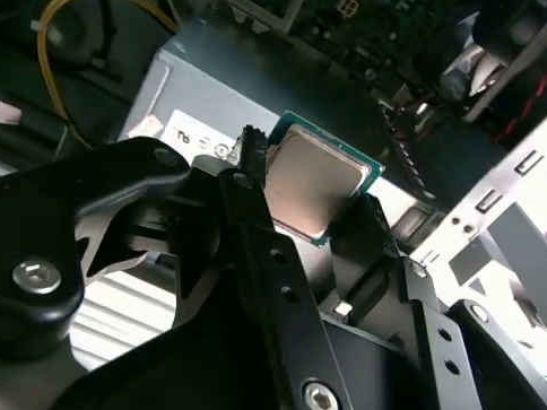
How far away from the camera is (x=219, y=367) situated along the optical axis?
0.07m

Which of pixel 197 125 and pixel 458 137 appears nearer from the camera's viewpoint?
pixel 197 125

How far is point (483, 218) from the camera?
0.19 metres

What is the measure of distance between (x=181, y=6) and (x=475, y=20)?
189 mm

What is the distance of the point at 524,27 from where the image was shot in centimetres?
19.0

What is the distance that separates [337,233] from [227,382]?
0.309 ft

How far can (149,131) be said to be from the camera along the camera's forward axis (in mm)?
192

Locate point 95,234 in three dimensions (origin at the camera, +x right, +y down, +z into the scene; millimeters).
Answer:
(-36, 6, 91)

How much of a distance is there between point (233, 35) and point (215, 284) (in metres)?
0.19

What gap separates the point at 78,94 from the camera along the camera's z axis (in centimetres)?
31.1

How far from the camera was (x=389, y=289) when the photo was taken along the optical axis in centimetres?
11.8

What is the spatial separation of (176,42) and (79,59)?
0.17 m

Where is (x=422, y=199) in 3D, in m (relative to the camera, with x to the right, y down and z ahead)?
(0.069, -0.003, 0.208)

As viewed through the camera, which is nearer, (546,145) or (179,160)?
(179,160)

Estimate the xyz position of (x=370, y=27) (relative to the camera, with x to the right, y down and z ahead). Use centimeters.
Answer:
(6.5, -11.9, 30.0)

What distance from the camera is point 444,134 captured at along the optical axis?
0.24 meters

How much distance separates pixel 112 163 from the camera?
9.7 cm

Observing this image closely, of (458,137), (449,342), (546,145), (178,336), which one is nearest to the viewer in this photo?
(178,336)

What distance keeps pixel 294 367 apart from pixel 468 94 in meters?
0.18

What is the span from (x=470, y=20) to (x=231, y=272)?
0.22 m

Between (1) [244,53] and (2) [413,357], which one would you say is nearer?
(2) [413,357]

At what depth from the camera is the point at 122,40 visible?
0.32 m

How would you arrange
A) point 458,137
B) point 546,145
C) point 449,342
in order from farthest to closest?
point 458,137
point 546,145
point 449,342
